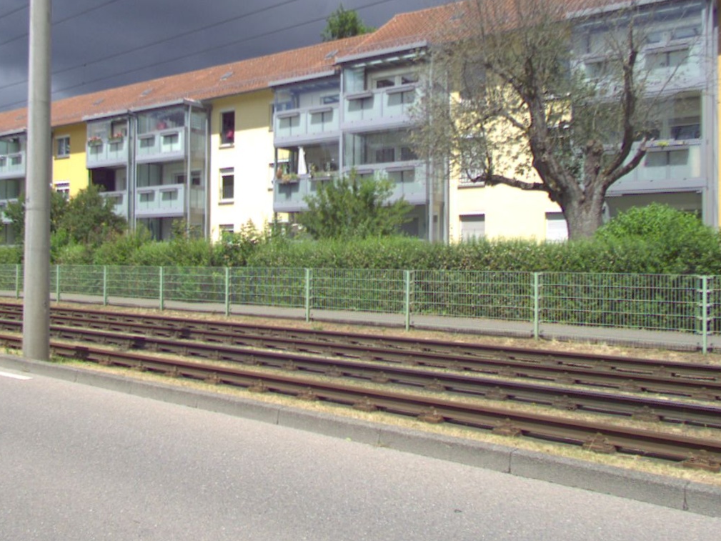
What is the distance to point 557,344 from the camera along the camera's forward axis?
40.5 ft

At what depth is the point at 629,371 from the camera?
33.4 feet

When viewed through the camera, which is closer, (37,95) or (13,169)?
(37,95)

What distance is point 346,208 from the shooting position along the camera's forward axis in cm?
2018

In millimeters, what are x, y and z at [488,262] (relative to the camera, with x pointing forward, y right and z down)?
(15711, 2675, -176)

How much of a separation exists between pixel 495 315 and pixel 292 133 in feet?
49.6

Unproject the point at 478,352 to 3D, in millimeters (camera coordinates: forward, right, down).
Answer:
(11828, 1835, 1263)

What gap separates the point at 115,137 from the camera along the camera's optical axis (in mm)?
36838

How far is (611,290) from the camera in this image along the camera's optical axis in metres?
14.3

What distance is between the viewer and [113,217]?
28122mm

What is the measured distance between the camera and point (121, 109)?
37068 millimetres

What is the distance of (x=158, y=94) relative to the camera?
37.4m

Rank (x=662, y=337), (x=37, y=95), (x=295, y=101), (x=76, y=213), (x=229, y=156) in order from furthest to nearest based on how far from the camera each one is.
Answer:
(x=229, y=156)
(x=295, y=101)
(x=76, y=213)
(x=662, y=337)
(x=37, y=95)

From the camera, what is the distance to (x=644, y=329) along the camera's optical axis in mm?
14019

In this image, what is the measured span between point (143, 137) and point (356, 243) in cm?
1905

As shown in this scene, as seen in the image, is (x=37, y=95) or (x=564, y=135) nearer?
(x=37, y=95)

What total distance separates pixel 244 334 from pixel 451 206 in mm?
13194

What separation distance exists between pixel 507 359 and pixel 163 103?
26.3m

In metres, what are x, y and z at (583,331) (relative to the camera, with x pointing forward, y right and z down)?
(13.52, 3.93, 1.06)

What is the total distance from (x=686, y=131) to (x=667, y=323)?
10.4 metres

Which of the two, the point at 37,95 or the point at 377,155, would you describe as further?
the point at 377,155

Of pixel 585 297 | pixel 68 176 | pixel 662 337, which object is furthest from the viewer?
pixel 68 176

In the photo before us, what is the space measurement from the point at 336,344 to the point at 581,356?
3613 millimetres
